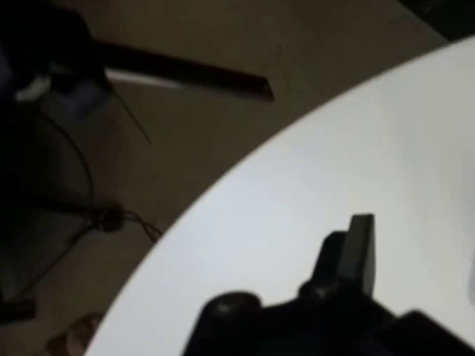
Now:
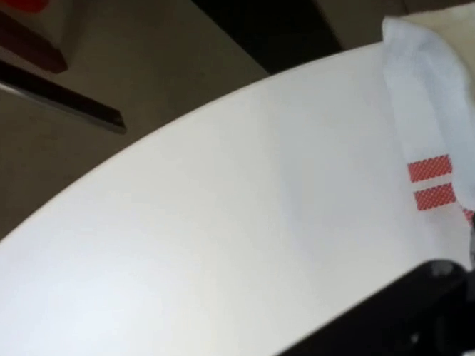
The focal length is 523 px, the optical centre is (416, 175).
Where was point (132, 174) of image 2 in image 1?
[286, 159]
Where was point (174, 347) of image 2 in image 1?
hidden
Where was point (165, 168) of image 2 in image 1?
[316, 155]
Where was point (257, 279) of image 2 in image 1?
[412, 273]
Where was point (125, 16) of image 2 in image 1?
out of view
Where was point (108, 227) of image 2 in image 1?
[268, 210]
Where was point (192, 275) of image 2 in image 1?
hidden
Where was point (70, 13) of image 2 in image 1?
out of view
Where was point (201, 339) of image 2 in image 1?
hidden
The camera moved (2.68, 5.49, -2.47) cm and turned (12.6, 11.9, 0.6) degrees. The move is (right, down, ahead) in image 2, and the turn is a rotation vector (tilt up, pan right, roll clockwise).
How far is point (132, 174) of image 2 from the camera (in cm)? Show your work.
Same point in image 1: (286, 159)
Lens distortion: small
With the camera's turn undone = (286, 159) rotated by (-12.6, -11.9, -0.6) degrees = (159, 281)
Shift in y = 281 - 174 = 107 px
Pixels from centre = 281 - 175 = 106 px
Depth = (focal length × move down - pixels from centre × move ahead) / shift = (523 × 5.49 - 106 × (-2.47)) / 107 = (2871.27 - (-261.82)) / 107 = 3133.09 / 107 = 29.3 cm
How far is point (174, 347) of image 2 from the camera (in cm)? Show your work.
Same point in image 1: hidden, so can't triangulate
Estimated depth ≈ 27.2 cm
